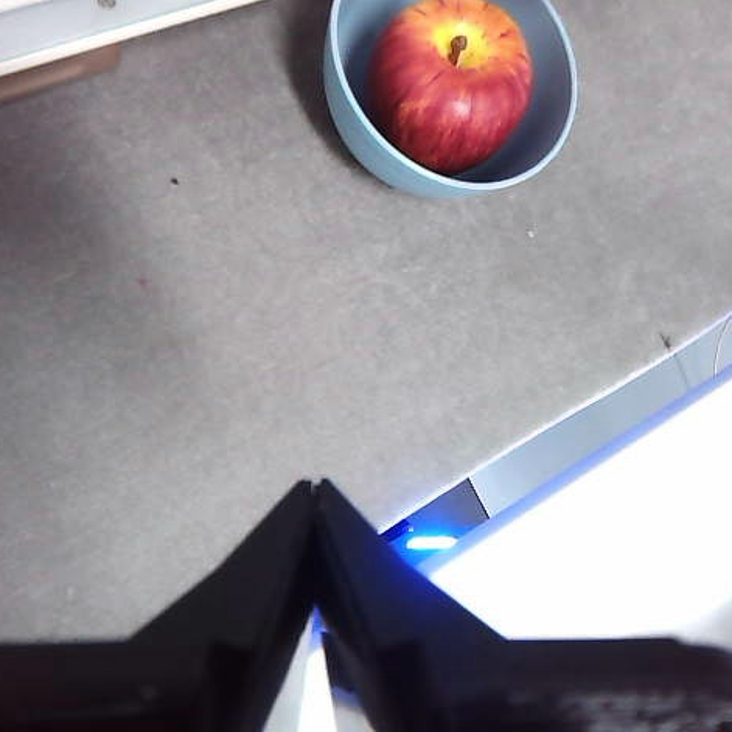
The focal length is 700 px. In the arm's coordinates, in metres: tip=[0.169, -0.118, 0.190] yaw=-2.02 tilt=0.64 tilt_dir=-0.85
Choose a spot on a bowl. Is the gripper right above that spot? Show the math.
Bowl: at (555, 97)
Spot straight below the gripper: (198, 525)
Offset right in the picture ≈ 0.150 m
Offset up in the picture ≈ 0.188 m
Picture right, in the arm's axes = (cos(yaw), sin(yaw)) = (cos(-2.02), sin(-2.02)) = (-0.434, -0.901)
Picture up, in the arm's axes = (-sin(yaw), cos(yaw)) = (0.901, -0.434)
Move = offset right · picture right + offset up · picture up = 0.150 · (-0.434, -0.901) + 0.188 · (0.901, -0.434) = (0.104, -0.217) m
Goal = tip + move = (0.169, -0.118) + (0.104, -0.217) = (0.273, -0.335) m
Length of the move = √(0.104² + (-0.217)²) = 0.241 m
Lined up (within 0.02 m)? 0.241 ≥ 0.02, so no
